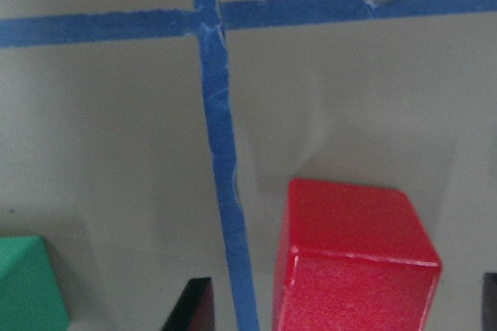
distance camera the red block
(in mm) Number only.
139
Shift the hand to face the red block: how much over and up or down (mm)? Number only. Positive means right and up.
[+3, +15]
